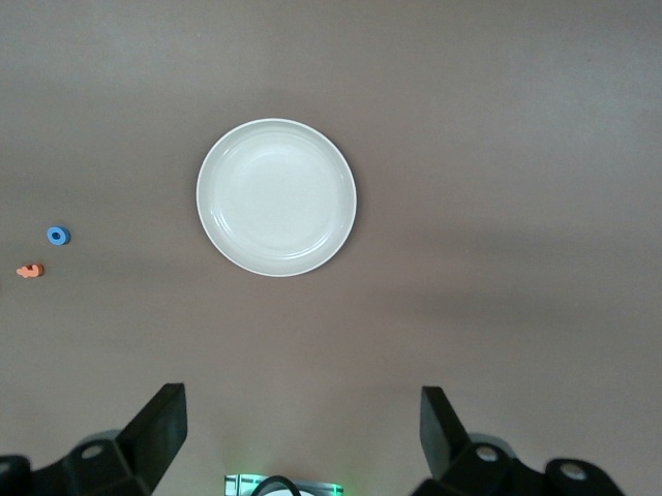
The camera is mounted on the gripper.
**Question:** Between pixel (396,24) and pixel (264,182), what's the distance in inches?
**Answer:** 9.6 in

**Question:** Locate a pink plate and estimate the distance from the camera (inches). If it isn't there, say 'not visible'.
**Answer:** not visible

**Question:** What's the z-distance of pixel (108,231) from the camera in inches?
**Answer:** 21.2 in

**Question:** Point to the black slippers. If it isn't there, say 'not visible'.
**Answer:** not visible

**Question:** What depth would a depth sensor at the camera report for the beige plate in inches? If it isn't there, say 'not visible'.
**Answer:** 20.3 in

